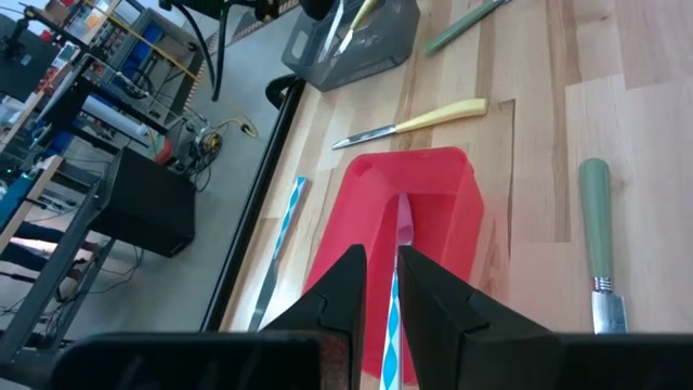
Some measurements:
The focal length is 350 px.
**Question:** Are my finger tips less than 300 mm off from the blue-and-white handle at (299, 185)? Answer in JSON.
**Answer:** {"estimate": false}

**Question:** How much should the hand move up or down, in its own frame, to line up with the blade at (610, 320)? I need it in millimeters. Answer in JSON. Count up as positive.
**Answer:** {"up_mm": -97}

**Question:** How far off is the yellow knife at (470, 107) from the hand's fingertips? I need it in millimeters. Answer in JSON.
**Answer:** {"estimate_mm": 306}

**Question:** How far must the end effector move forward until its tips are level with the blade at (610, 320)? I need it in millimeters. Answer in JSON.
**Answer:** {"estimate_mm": 91}

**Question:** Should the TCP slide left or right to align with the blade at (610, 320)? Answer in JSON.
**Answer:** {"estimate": "right"}

